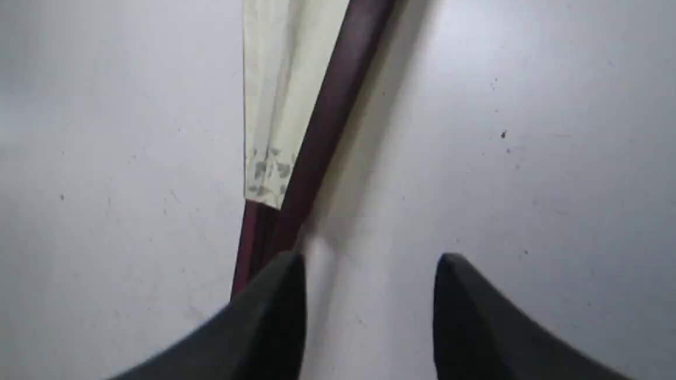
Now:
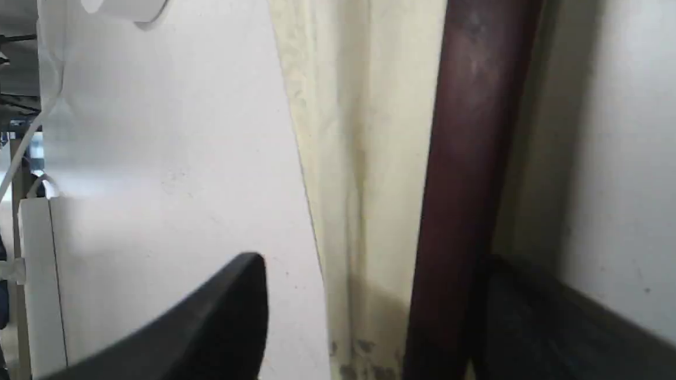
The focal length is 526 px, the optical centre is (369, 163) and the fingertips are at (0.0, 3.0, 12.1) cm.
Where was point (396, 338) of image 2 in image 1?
[294, 147]
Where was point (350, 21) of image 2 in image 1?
out of view
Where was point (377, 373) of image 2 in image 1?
[279, 166]
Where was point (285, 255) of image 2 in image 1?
[208, 120]
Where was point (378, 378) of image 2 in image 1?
[279, 169]
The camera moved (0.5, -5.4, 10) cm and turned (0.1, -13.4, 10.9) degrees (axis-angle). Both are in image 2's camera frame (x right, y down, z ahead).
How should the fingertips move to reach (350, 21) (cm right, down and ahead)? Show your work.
Same point in image 1: out of view, so can't triangulate
Depth ≈ 14.4 cm
Right of the camera = (x − centre x) × depth ÷ focal length = (350 − 369) × 14.4 ÷ 526 = -0.5 cm
Down from the camera = (y − centre y) × depth ÷ focal length = (21 − 163) × 14.4 ÷ 526 = -3.9 cm
Offset = (right, down, depth) − fingertips = (-0.5, -3.9, 14.4) − (0.0, 3.0, 12.1) = (-0.5, -6.9, 2.3) cm
Would closing now pinch that exact spot? no
